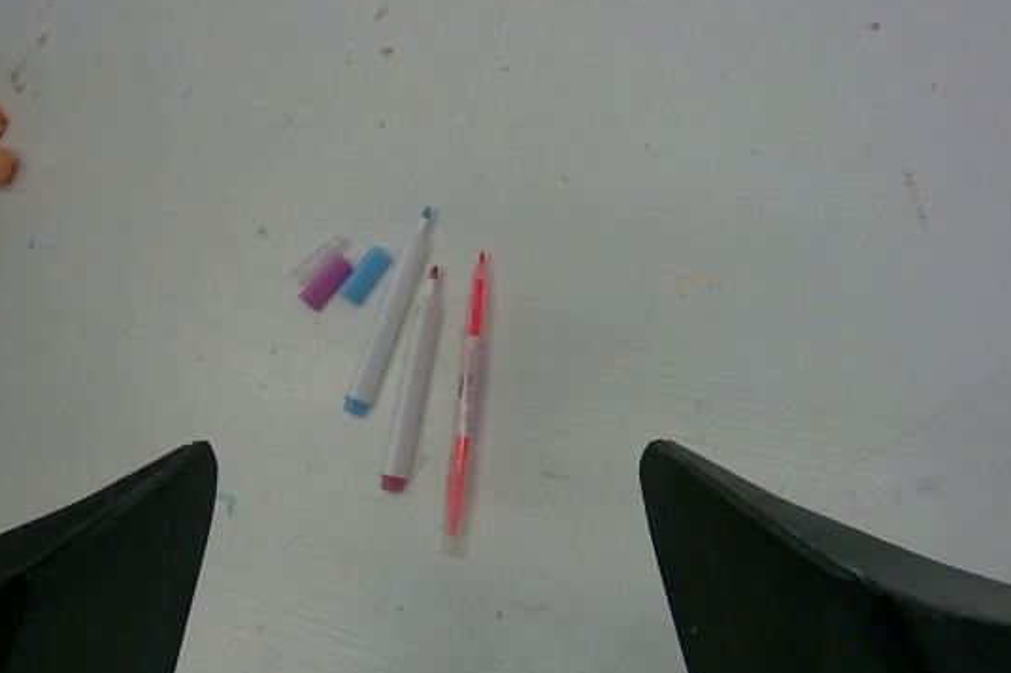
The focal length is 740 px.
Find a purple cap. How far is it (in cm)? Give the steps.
Location: (325, 285)
Endpoints: (307, 304), (346, 258)
Apparent span = sqrt((346 - 307)^2 + (304 - 258)^2) = 60 px
Real span: about 3.1 cm
Distance = focal length * real span / apparent span = 740 * 3.1 / 60 = 38.2 cm
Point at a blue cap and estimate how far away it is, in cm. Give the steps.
Location: (374, 262)
Endpoints: (349, 299), (383, 250)
Apparent span = sqrt((383 - 349)^2 + (299 - 250)^2) = 60 px
Real span: about 3.0 cm
Distance = focal length * real span / apparent span = 740 * 3.0 / 60 = 37.0 cm
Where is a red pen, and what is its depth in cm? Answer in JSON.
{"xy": [476, 323], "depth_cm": 36.4}
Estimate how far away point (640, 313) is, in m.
0.346
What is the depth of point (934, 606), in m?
0.069
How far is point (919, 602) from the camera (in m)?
0.071
